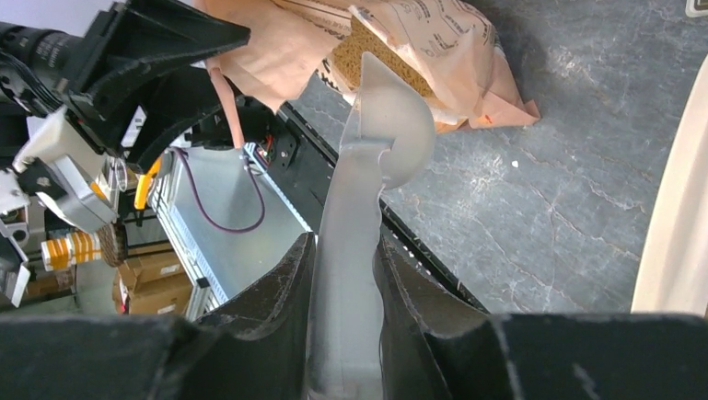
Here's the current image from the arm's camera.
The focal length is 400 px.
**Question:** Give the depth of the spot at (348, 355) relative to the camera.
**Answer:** 11.7 cm.

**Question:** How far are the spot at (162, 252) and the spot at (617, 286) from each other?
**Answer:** 290.9 cm.

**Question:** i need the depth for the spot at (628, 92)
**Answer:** 33.4 cm.

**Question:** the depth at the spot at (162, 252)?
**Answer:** 277.7 cm.

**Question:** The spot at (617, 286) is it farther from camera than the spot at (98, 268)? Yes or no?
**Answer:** No.

